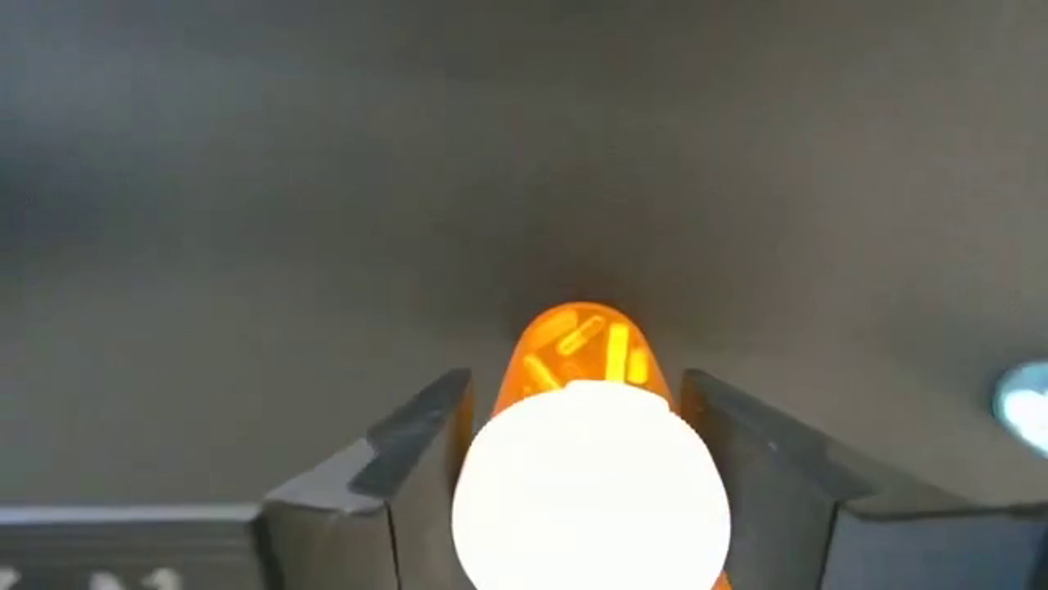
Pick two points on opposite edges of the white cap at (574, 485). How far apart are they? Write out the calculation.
True size ≈ 4.4 cm
Edges: (457, 485), (722, 485)
Size in the image = 722 − 457 = 265 px
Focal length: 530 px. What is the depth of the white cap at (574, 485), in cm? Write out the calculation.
Distance = focal length × true size ÷ size in the image = 530 × 4.4 ÷ 265 = 8.8 cm
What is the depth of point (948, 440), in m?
0.149
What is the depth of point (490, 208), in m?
0.140
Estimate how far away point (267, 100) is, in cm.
13.7
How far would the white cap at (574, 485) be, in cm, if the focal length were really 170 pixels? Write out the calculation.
Distance = focal length × true size ÷ size in the image = 170 × 4.4 ÷ 265 = 2.8 cm
